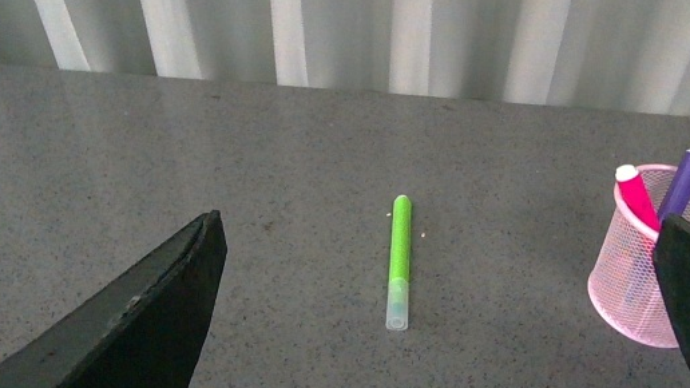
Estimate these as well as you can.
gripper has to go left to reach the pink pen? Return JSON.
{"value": false}
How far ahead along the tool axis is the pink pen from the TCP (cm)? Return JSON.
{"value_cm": 22.9}
